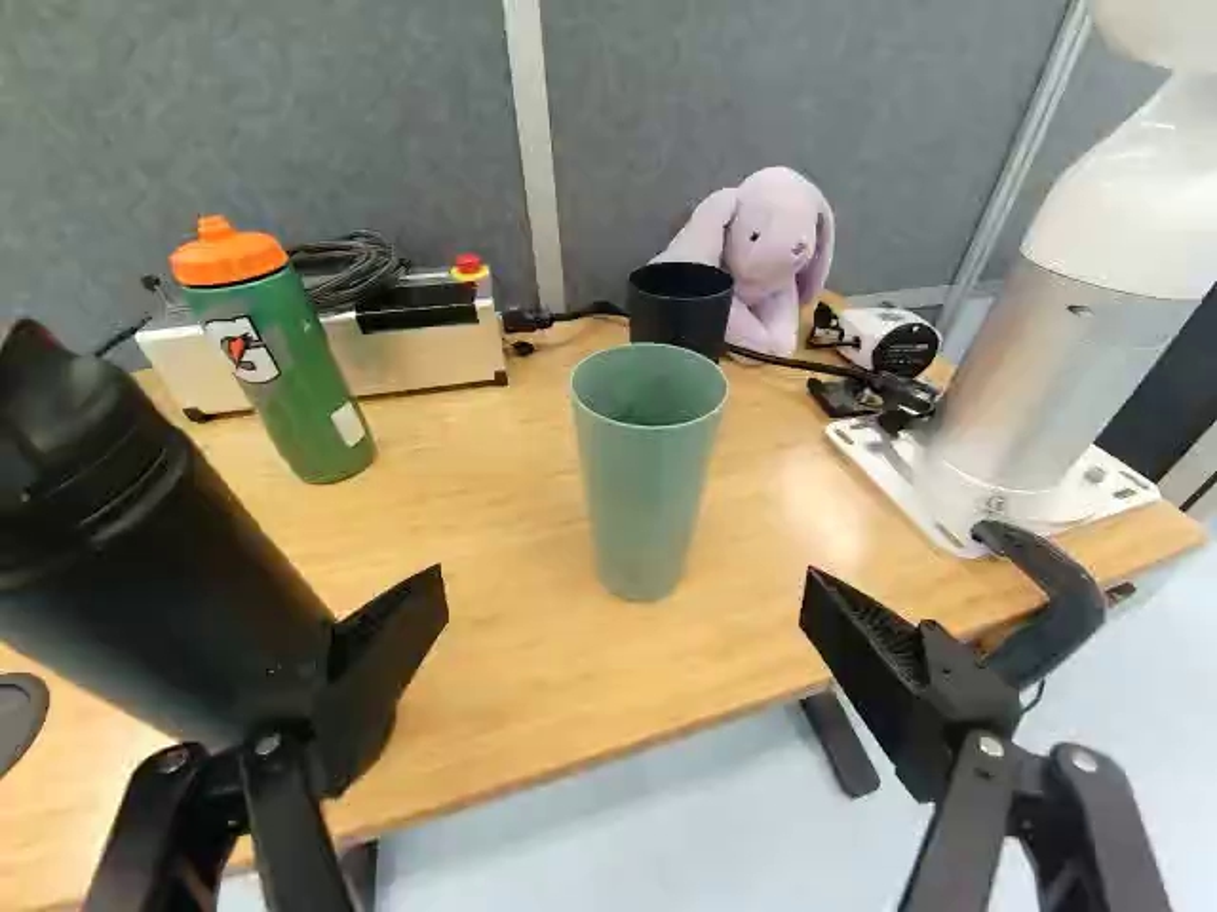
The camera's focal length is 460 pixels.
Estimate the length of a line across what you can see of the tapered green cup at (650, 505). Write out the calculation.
Physical span ≈ 17.5 cm
Endpoints: (650, 342), (650, 599)
Span in the image = 599 − 342 = 257 px
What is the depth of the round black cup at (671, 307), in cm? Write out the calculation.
Physical span ≈ 7.9 cm
Endpoints: (627, 302), (727, 315)
Span in the image = √((727 − 627)² + (315 − 302)²) = 101 px
Depth = focal length × physical span ÷ span in the image = 460 × 7.9 ÷ 101 = 36.0 cm
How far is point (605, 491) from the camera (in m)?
0.258
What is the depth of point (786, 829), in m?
0.787
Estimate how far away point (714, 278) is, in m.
0.389
